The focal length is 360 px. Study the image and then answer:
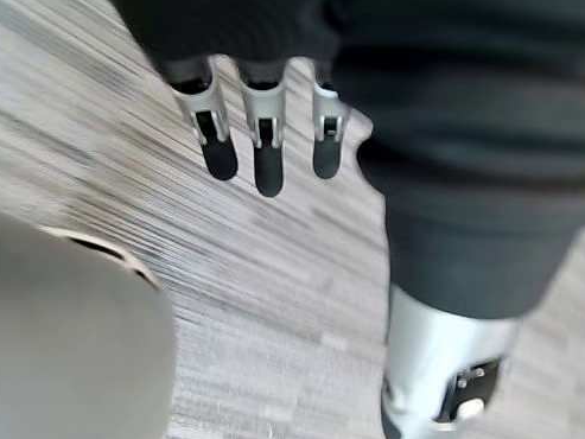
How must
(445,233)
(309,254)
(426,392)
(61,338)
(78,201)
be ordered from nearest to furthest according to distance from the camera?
(445,233) → (426,392) → (61,338) → (78,201) → (309,254)

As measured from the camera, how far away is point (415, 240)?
0.077 metres

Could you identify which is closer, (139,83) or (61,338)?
(61,338)

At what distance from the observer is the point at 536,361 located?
0.897 meters

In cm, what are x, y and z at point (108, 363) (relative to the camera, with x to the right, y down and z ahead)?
(-9.2, 7.2, 17.6)

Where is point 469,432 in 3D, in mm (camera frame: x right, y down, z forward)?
(406, 488, 773)

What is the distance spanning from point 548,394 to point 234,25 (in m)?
1.212

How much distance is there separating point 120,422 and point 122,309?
2.29 inches

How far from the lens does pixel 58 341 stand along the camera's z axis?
156 millimetres

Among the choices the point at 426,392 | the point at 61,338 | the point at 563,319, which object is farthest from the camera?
the point at 563,319

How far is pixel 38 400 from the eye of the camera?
142mm

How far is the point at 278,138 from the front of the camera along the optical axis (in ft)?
0.628

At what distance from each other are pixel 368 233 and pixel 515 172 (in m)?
0.625

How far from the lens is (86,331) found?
0.170 metres

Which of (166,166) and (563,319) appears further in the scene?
(563,319)

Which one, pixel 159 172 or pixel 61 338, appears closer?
pixel 61 338

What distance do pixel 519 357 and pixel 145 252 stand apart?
2.975 feet

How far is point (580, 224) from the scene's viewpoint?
0.064m

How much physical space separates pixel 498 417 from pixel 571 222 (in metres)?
1.005

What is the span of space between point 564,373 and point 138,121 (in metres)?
1.206

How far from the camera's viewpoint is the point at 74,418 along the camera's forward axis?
15.4cm

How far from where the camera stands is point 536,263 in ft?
0.224

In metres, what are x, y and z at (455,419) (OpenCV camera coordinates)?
(0.051, 0.062, 0.106)
